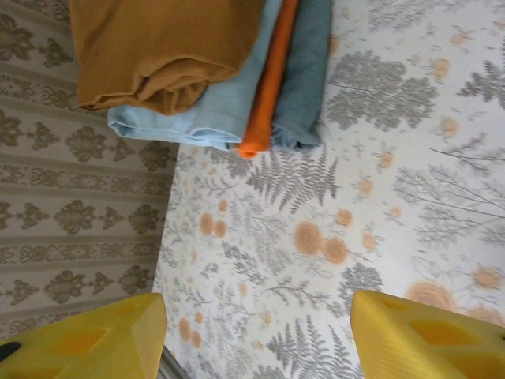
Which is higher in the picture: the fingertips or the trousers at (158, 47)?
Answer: The trousers at (158, 47).
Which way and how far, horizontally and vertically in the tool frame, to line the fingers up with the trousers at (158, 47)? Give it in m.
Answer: 0.097 m to the left, then 0.070 m up.
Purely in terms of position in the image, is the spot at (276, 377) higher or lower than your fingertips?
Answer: Lower.
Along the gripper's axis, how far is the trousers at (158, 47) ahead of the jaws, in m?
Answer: Around 0.273 m.
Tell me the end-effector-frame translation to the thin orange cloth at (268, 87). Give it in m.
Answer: 0.017 m to the right, then 0.029 m up, then 0.294 m forward.
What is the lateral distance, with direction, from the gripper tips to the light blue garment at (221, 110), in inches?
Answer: 1.3 in to the left.
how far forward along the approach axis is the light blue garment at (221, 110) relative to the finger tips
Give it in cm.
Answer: Around 24.8 cm.
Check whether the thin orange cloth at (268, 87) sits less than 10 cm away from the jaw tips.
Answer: No.
